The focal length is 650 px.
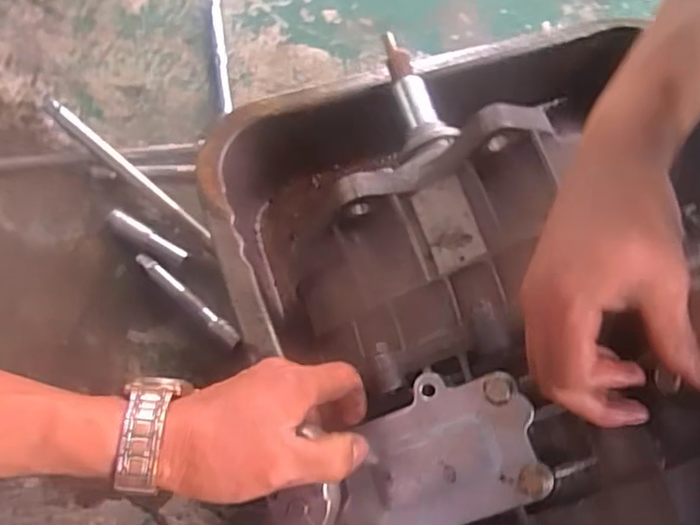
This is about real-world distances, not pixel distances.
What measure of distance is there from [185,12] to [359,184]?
1.313 feet

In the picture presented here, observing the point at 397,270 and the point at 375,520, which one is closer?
the point at 375,520

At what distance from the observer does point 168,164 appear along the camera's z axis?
633 mm

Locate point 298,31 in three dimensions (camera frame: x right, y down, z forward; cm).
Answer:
(-5.0, -23.8, 71.6)

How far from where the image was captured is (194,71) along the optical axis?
0.687 m

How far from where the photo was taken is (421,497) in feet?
1.209

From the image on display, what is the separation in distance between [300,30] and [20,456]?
528 millimetres

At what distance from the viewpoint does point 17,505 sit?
1.706 feet

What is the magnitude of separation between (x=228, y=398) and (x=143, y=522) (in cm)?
24.1

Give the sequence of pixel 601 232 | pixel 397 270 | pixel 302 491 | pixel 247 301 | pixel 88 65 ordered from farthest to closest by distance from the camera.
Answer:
pixel 88 65
pixel 247 301
pixel 397 270
pixel 302 491
pixel 601 232

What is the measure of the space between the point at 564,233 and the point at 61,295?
0.472 m

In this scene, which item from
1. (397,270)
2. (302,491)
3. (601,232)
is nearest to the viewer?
(601,232)

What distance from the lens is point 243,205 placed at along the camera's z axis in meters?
0.599

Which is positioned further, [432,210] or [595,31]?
[595,31]

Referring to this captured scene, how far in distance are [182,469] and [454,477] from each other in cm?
15.2

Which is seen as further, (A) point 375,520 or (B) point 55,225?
(B) point 55,225

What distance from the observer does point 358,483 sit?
38.5cm

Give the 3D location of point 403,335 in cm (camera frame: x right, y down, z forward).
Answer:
(3.6, 4.8, 41.7)

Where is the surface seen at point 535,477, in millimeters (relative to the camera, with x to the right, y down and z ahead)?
(105, 122, 352)

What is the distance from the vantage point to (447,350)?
40.0 centimetres

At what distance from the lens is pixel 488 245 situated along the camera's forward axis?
412 millimetres

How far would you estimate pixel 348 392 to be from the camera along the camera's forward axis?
38.1cm

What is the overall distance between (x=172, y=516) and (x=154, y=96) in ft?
1.317
